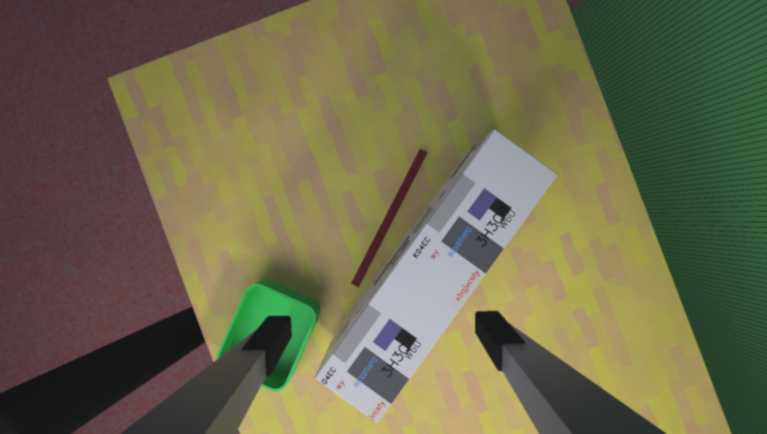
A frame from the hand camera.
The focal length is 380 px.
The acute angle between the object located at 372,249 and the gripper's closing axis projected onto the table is 62°.
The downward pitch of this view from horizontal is 89°.
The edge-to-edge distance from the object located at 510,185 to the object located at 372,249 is 0.9 cm.
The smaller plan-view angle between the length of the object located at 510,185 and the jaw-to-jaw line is 53°.
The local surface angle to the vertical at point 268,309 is 90°.
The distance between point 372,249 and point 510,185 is 17.2 cm.
